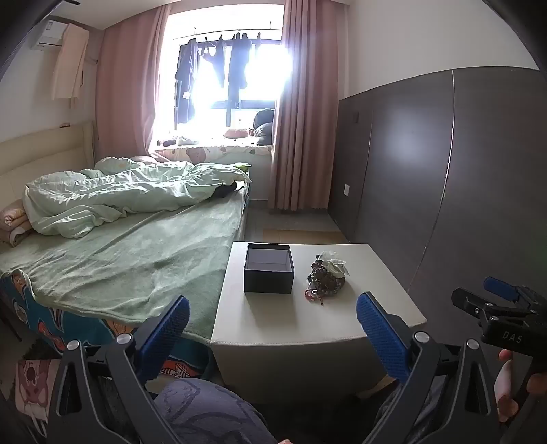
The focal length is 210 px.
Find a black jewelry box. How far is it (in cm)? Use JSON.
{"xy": [268, 272], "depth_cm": 42.4}
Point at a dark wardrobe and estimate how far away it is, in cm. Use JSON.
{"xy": [441, 157], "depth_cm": 61.6}
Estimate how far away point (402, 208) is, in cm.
93.0
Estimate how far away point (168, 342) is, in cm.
8.3
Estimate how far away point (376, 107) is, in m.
1.07
